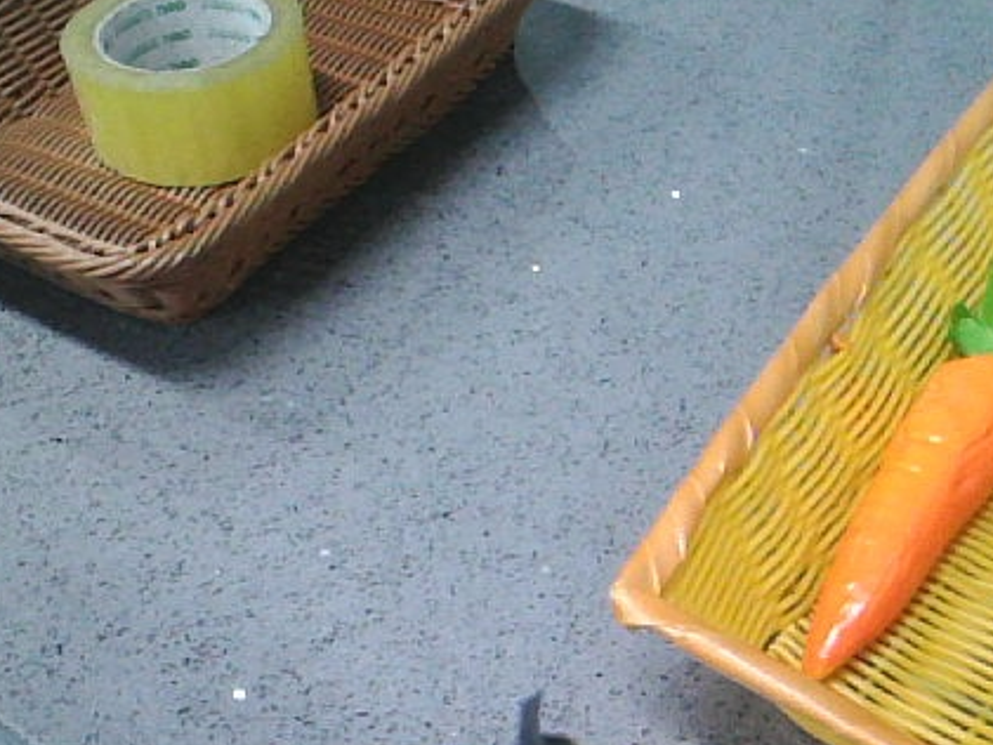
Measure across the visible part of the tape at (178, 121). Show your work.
True size ≈ 10.3 cm
Edge pixels: (79, 98), (307, 60)
Apparent size = √((307 − 79)² + (98 − 60)²) = 231 px
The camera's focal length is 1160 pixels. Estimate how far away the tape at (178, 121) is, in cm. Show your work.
Distance = focal length × true size / apparent size = 1160 × 10.3 / 231 = 51.7 cm
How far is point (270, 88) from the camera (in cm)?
52.2
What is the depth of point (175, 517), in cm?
43.2
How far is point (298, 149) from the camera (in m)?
0.467
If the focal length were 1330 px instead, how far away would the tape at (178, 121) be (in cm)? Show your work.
Distance = focal length × true size / apparent size = 1330 × 10.3 / 231 = 59.3 cm
